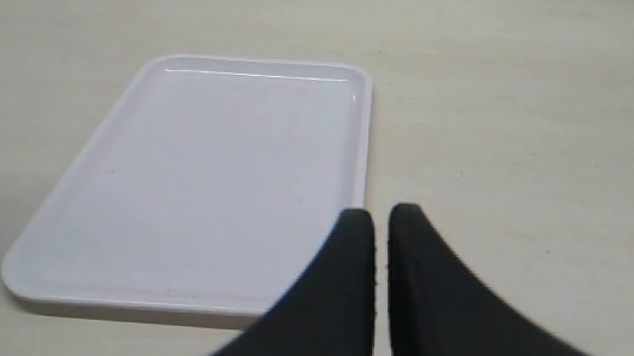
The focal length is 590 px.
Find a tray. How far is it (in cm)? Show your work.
Position in the image: (209, 186)
Edge pixels: (63, 176), (362, 194)
Size in the image = sqrt((362 - 63)**2 + (194 - 176)**2) = 300 px
Actual size ~ 19.2 cm
Depth = focal length * actual size / size in the image = 590 * 19.2 / 300 = 37.8 cm
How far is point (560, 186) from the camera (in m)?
0.40
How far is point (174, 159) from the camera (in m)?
0.41
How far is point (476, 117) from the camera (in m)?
0.47
